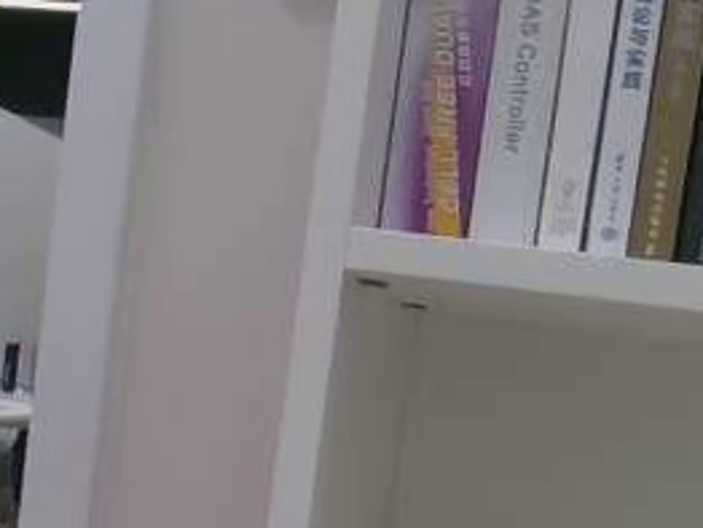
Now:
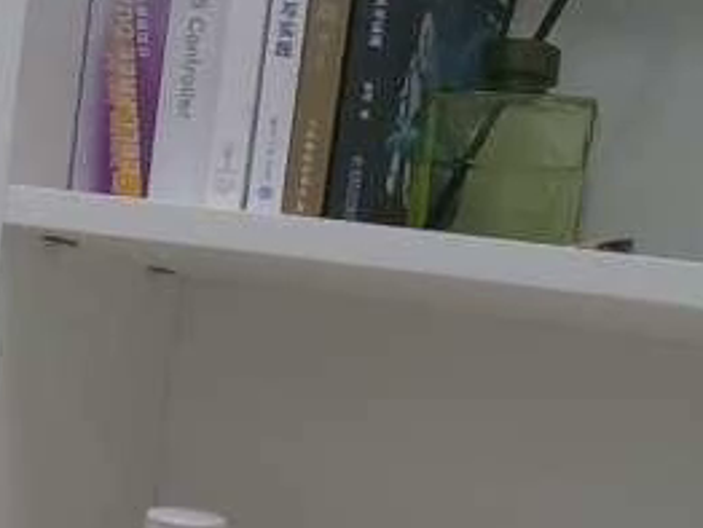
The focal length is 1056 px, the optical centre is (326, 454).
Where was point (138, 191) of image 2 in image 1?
[459, 231]
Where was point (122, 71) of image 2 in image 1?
[440, 100]
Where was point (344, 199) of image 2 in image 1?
[700, 242]
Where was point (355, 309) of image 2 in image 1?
[609, 346]
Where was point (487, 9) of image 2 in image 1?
out of view
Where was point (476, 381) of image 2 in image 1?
out of view
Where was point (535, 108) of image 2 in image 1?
out of view
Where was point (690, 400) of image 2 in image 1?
out of view
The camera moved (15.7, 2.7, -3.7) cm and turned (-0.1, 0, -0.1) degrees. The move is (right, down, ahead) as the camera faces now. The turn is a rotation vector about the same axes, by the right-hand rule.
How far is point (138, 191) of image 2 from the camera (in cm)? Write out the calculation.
Match in image 1: (459, 231)
Lens distortion: small
With the camera's turn undone = (459, 231) rotated by (0.1, 0, 0.1) degrees = (459, 229)
Disparity in x = 459 - 138 = 321 px
Pixels from centre = 459 - 326 = 133 px
Depth = (focal length × move right - pixels from centre × move ahead) / disparity = (1056 × 15.7 - 133 × (-3.7)) / 321 = (16579.2 - (-492.1)) / 321 = 17071.3 / 321 = 53.2 cm
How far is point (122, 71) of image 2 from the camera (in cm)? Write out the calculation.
Match in image 1: (440, 100)
Lens distortion: small
With the camera's turn undone = (440, 100) rotated by (0.1, 0, 0.1) degrees = (441, 98)
Disparity in x = 441 - 122 = 319 px
Pixels from centre = 441 - 326 = 115 px
Depth = (focal length × move right - pixels from centre × move ahead) / disparity = (1056 × 15.7 - 115 × (-3.7)) / 319 = (16579.2 - (-425.5)) / 319 = 17004.7 / 319 = 53.3 cm
